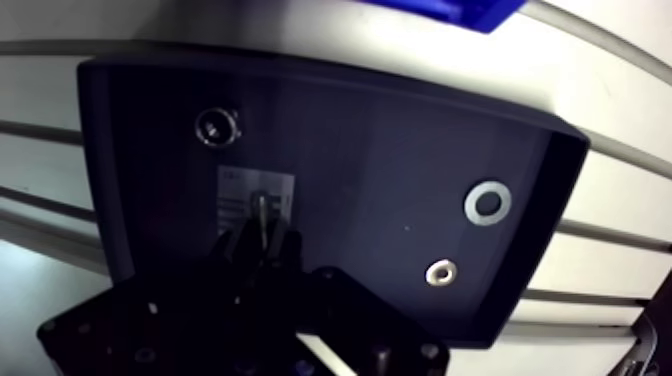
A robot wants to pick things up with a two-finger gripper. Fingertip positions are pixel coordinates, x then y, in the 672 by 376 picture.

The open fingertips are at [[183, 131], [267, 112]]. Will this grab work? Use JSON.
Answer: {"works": true}

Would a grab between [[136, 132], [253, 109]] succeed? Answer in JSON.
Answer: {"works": false, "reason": "blocked"}

